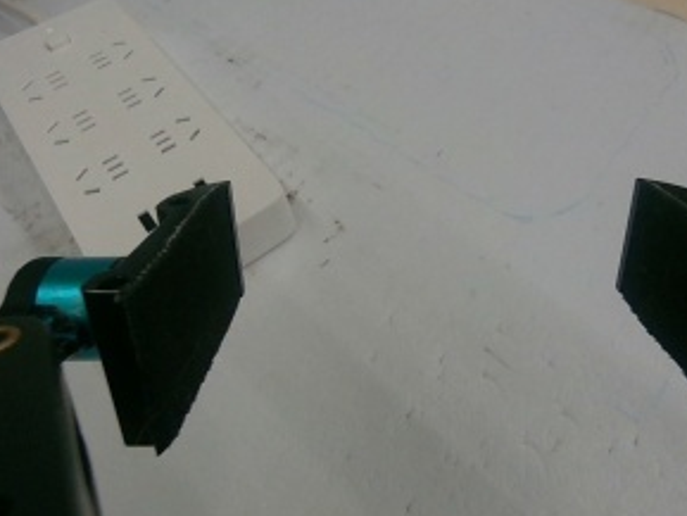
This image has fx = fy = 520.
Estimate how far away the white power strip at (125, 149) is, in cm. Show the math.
Real size ≈ 8.4 cm
Opposite edges: (51, 191), (207, 105)
Size in the image = √((207 − 51)² + (191 − 105)²) = 178 px
Distance from the camera = focal length × real size / size in the image = 520 × 8.4 / 178 = 24.5 cm
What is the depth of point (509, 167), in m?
0.271
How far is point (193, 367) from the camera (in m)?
0.089
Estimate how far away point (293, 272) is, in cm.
24.3
